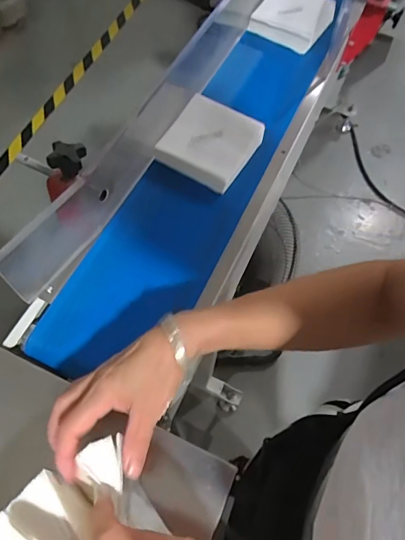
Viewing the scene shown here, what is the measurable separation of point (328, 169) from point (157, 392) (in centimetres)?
151.5

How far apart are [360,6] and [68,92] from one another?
1.408 meters

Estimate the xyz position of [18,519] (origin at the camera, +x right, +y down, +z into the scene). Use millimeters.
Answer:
(-131, 178, 297)

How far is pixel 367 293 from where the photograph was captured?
39.7 centimetres

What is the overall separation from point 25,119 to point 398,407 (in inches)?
89.41

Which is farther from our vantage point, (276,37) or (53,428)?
(276,37)

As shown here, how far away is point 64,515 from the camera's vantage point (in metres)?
0.301

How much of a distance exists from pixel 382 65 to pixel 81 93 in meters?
1.390

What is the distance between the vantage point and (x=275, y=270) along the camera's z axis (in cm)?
118.1

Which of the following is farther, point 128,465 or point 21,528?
point 128,465

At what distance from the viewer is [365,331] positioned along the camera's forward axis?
401 mm

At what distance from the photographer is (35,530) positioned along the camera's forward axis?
296 mm

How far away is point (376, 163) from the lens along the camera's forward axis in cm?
167.5

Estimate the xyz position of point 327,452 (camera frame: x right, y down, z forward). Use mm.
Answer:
(128, 188, 429)

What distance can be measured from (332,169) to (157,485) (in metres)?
1.461

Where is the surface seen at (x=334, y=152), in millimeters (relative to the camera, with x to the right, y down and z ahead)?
(534, -476, 1693)

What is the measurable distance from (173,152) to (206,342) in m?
0.316

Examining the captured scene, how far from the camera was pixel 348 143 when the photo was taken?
1724 mm

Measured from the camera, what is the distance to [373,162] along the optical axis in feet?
5.501

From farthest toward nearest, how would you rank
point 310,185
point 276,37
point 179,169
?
point 310,185 → point 276,37 → point 179,169

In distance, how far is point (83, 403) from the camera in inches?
13.46

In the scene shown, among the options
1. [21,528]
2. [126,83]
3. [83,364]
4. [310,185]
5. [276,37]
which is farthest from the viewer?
[126,83]

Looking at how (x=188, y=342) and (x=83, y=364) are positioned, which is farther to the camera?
(x=83, y=364)
